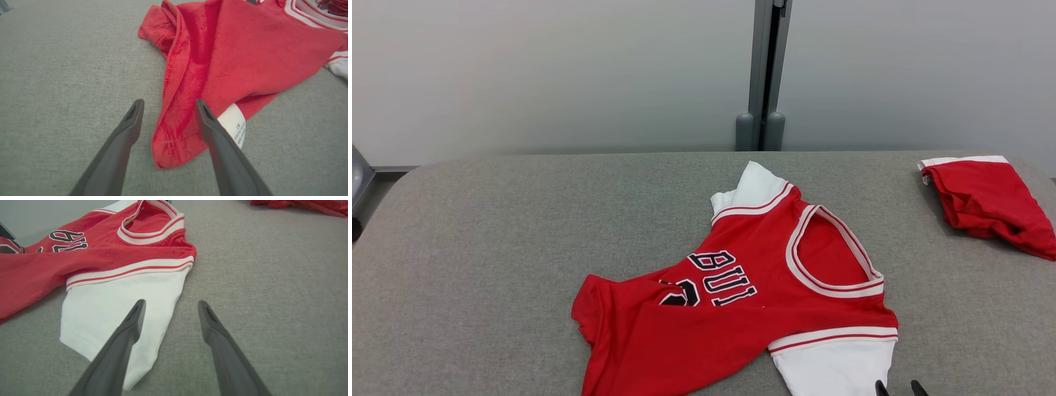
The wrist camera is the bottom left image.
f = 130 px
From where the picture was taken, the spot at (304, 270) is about 13.7 cm away.
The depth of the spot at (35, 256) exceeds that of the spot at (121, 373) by 11.4 cm.
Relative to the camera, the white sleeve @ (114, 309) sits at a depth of 13.7 cm.
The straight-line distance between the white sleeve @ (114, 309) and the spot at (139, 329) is 6.6 cm.
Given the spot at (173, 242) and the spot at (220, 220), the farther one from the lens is the spot at (220, 220).
